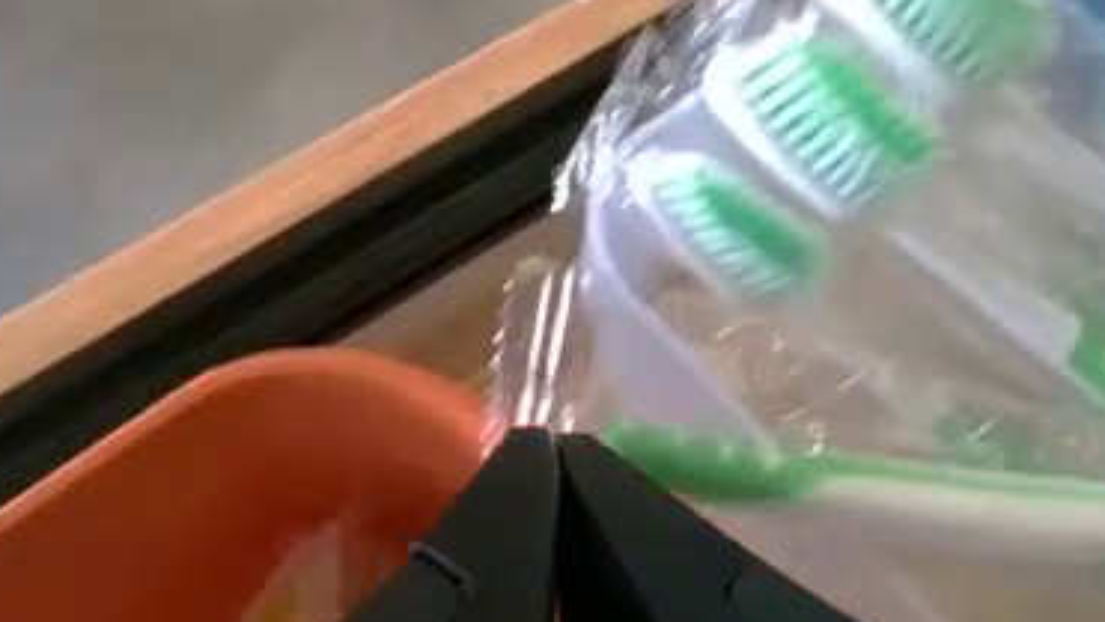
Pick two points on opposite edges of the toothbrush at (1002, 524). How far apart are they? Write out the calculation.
Physical size ~ 1.0 cm
Endpoints: (999, 554), (1008, 474)
Size in the image = sqrt((1008 - 999)**2 + (554 - 474)**2) = 81 px
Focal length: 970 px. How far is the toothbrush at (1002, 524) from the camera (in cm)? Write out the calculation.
Depth = focal length * physical size / size in the image = 970 * 1.0 / 81 = 12.0 cm
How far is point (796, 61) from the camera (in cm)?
13.0
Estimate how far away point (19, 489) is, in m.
0.183
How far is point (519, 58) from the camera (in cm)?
21.3
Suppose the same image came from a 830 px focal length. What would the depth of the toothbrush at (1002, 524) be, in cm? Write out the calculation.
Depth = focal length * physical size / size in the image = 830 * 1.0 / 81 = 10.2 cm
